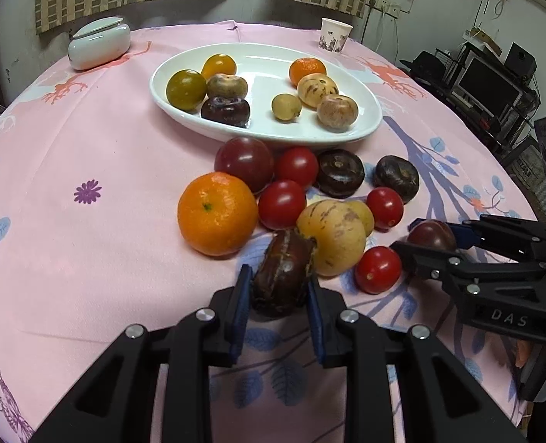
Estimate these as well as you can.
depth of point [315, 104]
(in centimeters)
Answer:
22.7 cm
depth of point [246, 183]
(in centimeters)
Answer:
14.2 cm
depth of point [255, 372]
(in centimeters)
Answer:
9.9 cm
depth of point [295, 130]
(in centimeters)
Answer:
20.8 cm
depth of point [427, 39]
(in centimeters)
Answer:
90.1 cm
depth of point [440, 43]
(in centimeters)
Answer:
90.1 cm
